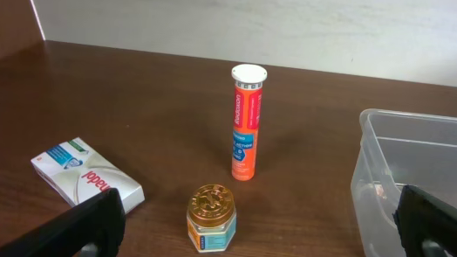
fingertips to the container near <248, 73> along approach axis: 19.0 centimetres.
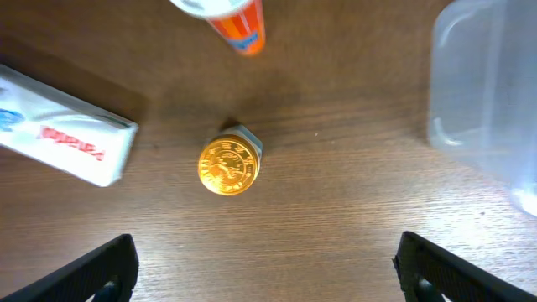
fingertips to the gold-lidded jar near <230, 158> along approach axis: 8.4 centimetres.
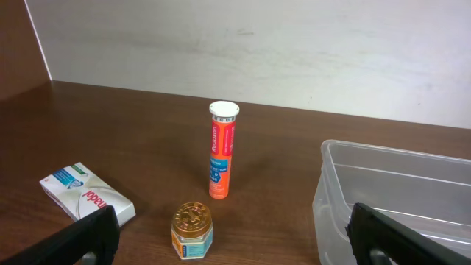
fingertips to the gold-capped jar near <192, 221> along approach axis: 10.4 centimetres.
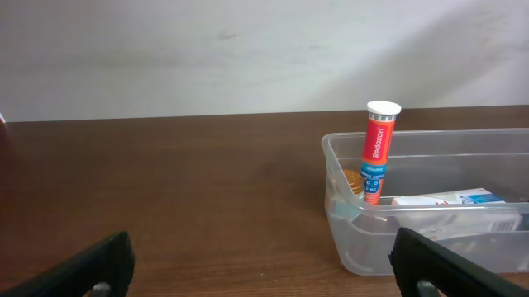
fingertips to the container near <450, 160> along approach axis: 21.7 centimetres.
